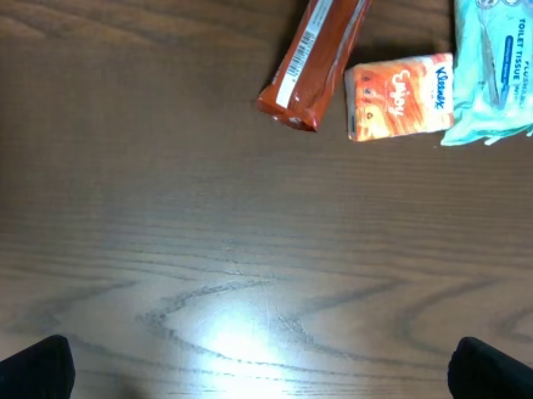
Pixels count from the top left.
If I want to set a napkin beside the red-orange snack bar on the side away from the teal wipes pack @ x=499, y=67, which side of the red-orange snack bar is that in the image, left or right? left
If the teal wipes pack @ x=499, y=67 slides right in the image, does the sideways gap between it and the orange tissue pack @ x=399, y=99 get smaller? no
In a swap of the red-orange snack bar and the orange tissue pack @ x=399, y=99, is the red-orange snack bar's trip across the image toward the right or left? right
